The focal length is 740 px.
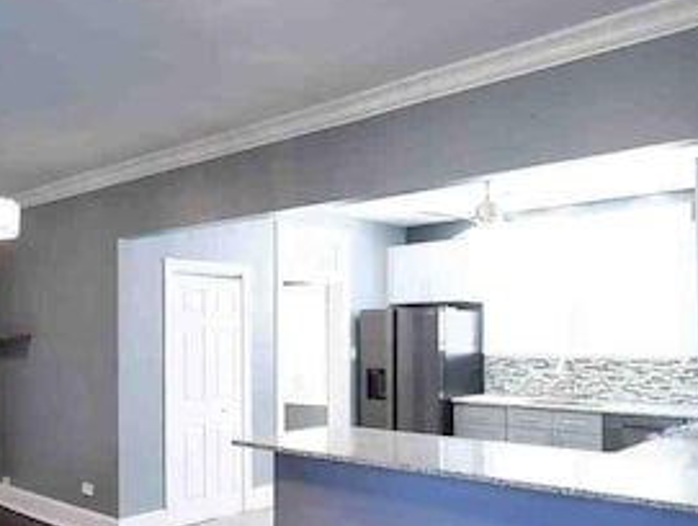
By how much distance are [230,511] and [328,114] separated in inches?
139

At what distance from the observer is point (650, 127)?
3.05m

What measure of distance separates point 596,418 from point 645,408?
1.23 ft

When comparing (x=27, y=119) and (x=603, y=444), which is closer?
(x=27, y=119)

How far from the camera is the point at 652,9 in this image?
3.01 metres

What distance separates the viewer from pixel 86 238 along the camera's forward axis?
18.9 ft

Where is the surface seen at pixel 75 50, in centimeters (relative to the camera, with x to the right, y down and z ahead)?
(-119, -90, 328)

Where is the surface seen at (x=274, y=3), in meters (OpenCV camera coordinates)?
(-0.29, -0.94, 2.89)

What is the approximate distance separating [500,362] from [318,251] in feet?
6.76

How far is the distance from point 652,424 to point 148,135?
4.15 m

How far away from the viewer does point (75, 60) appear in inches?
134

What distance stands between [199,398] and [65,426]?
1.09 metres

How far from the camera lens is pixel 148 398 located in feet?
17.9

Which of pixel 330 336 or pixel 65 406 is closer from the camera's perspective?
pixel 65 406

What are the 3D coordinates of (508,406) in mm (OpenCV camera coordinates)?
(1363, 1262, 6405)

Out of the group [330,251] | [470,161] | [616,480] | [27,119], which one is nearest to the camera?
[616,480]

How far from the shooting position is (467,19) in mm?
3081

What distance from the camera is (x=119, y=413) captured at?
527 centimetres

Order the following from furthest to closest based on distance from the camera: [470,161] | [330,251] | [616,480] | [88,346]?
1. [330,251]
2. [88,346]
3. [470,161]
4. [616,480]

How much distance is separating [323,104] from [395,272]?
12.7 feet

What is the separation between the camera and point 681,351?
5.95 metres

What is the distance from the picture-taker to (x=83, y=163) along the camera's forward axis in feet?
17.5

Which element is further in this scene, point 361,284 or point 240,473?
point 361,284
